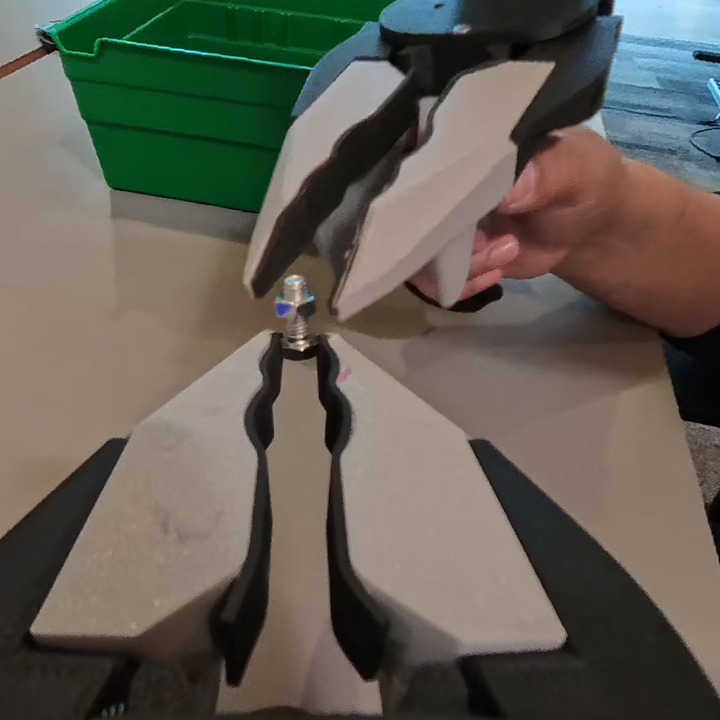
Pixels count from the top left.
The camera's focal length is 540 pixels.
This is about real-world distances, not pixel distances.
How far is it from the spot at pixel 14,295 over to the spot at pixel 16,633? 294 mm.
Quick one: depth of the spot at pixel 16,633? 58 mm.
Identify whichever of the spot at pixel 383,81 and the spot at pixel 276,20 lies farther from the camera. The spot at pixel 276,20.
